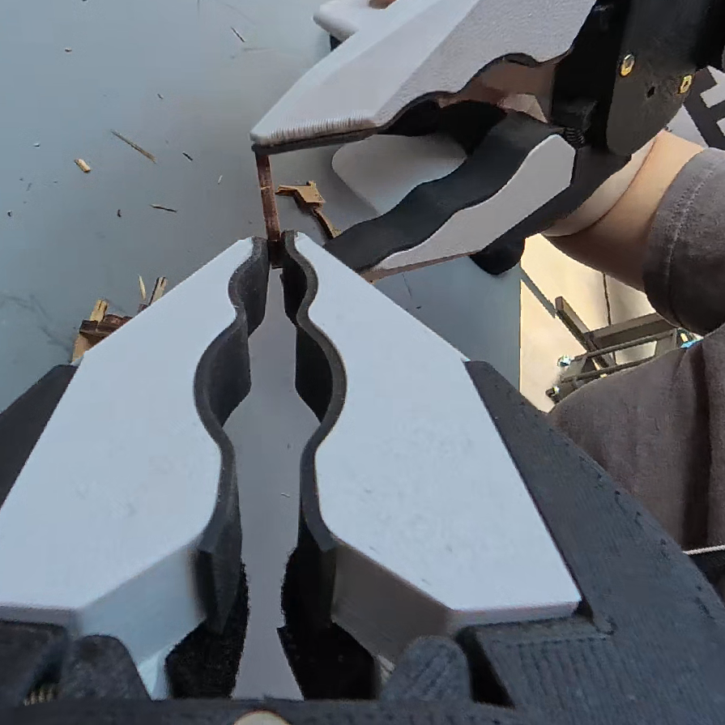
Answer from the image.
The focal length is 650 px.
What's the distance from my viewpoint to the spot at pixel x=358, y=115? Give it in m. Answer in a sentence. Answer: The camera's distance to the spot at pixel x=358, y=115 comes out to 0.140 m.
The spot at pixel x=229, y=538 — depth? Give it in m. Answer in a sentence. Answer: The depth of the spot at pixel x=229, y=538 is 0.077 m.
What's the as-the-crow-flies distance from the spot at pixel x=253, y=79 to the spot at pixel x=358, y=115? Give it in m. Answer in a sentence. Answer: Between the spot at pixel x=253, y=79 and the spot at pixel x=358, y=115, the distance is 0.145 m.
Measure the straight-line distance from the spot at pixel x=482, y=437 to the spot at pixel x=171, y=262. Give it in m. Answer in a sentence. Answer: distance from the spot at pixel x=482, y=437 to the spot at pixel x=171, y=262 is roughly 0.142 m
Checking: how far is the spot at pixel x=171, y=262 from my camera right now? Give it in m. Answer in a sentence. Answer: Relative to the camera, the spot at pixel x=171, y=262 sits at a depth of 0.200 m.
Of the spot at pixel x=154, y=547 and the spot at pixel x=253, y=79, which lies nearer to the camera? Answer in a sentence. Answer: Between the spot at pixel x=154, y=547 and the spot at pixel x=253, y=79, the one more in the foreground is the spot at pixel x=154, y=547.
